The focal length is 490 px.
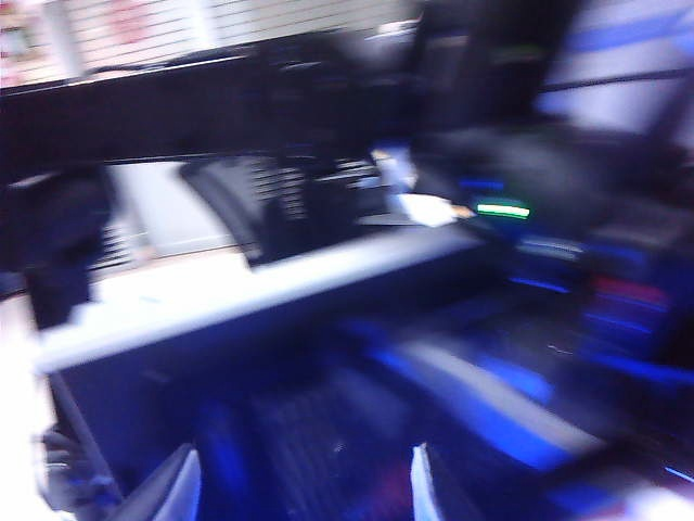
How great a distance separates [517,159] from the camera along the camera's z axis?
193 millimetres

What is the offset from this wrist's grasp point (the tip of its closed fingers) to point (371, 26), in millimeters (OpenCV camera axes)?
(17, -141, 126)

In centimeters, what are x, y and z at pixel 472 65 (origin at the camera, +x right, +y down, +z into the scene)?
(5.0, -8.1, 20.7)

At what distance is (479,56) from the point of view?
206 millimetres

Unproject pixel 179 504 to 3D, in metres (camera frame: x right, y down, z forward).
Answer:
(-0.032, 0.045, 0.091)

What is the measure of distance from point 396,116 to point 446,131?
0.084 ft

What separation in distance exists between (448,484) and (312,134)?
187mm

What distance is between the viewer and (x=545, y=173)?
18.4cm

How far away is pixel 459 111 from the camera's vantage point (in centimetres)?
21.3

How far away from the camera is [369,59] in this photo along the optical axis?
0.734 feet

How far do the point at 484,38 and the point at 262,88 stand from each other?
10.6 centimetres

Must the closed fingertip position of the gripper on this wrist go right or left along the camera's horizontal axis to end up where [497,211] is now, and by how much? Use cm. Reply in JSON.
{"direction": "right", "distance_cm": 6.6}

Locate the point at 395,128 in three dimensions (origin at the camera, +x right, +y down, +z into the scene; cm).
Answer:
(2.0, -6.1, 23.0)

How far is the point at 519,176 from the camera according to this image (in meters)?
0.188

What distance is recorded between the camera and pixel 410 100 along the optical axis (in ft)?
0.730

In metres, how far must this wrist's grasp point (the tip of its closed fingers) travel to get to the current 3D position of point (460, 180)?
0.142

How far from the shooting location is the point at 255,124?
0.822 feet

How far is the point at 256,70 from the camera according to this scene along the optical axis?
24.0 cm

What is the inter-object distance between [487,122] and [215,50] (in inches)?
5.55

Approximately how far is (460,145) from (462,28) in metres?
0.046
